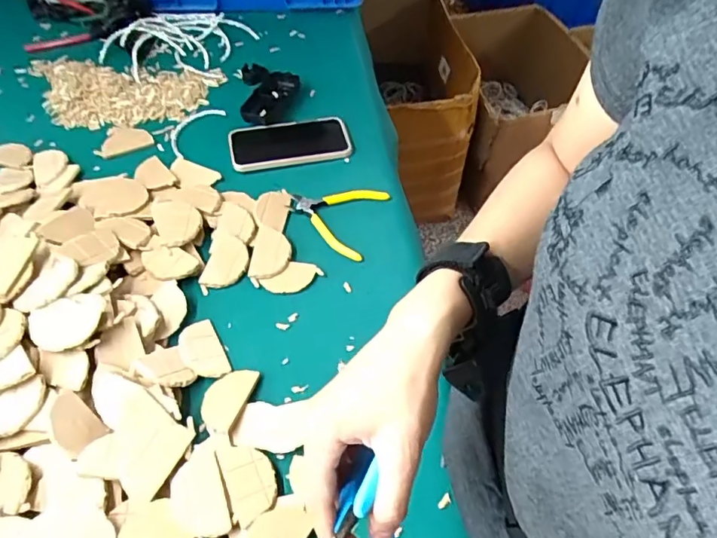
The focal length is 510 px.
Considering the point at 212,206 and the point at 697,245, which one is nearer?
the point at 697,245

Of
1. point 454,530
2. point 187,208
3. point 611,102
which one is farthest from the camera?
point 187,208

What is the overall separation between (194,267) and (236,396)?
0.164 meters

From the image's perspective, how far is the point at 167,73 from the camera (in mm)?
791

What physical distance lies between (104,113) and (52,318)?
0.378m

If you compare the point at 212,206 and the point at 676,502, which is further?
the point at 212,206

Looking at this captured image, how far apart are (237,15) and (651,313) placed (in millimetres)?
872

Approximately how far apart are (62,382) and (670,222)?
48.8cm

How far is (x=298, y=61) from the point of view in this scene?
87.1 centimetres

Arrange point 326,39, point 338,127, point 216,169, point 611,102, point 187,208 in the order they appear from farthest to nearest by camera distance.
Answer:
point 326,39 → point 338,127 → point 216,169 → point 187,208 → point 611,102

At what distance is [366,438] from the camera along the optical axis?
270 mm

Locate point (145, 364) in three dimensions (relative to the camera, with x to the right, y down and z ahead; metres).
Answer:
(-0.203, 0.091, 0.484)

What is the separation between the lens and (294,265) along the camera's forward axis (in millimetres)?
591

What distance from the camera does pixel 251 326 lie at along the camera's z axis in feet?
1.823

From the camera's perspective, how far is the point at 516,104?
5.412 feet

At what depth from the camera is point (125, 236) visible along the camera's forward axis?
23.14 inches

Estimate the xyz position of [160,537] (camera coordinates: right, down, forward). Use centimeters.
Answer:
(-16.2, 22.0, 41.5)

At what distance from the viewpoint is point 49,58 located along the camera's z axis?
0.816m

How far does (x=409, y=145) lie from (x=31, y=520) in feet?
3.376

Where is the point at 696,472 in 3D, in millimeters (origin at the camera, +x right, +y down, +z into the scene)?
(110, 66, 164)

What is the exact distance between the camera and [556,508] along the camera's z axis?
0.273 metres

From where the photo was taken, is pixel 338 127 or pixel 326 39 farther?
pixel 326 39

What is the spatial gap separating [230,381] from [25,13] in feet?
2.583
